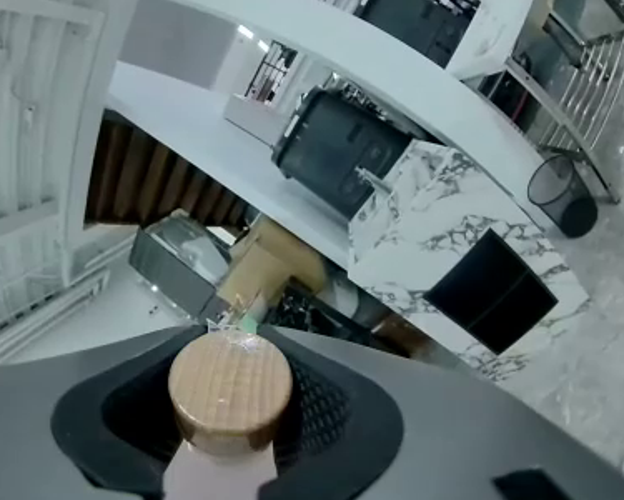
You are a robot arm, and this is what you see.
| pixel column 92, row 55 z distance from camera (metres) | 0.9 |
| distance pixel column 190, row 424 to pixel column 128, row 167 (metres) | 2.7 |
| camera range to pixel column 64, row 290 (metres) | 2.2 |
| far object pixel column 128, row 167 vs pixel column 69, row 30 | pixel column 128, row 167 |
